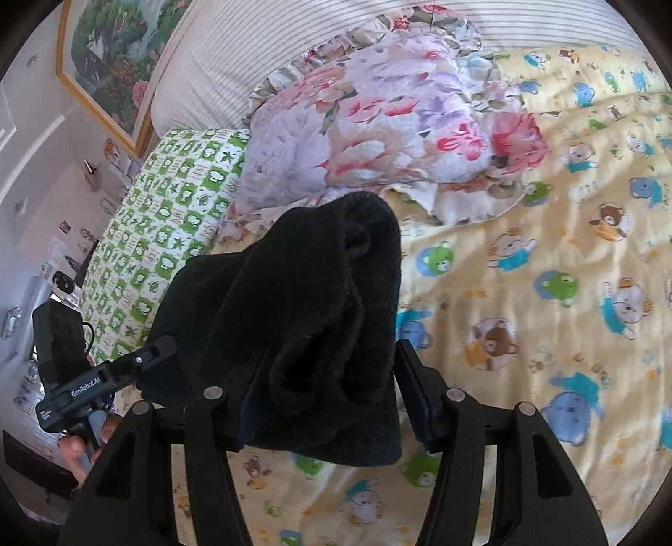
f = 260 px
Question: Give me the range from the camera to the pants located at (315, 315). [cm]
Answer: 9.5 centimetres.

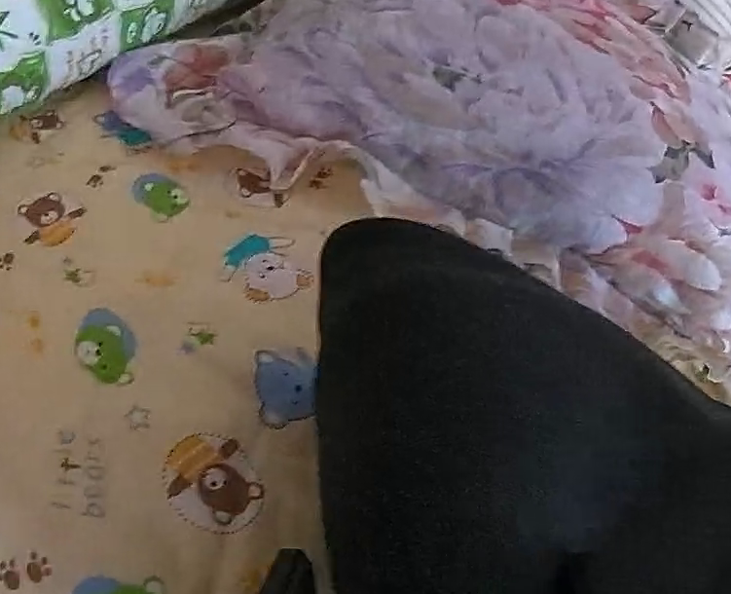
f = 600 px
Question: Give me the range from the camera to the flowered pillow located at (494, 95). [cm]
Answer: 29.0 centimetres.

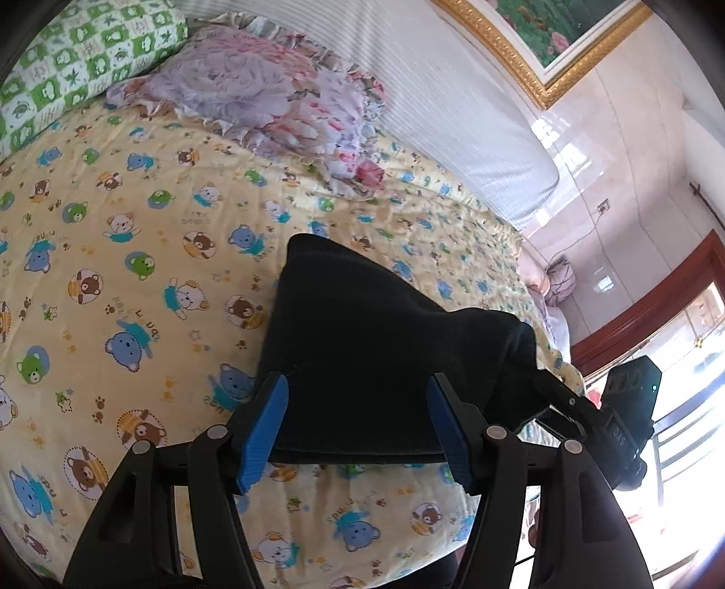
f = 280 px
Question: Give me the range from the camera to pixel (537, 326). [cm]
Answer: 53.4 centimetres.

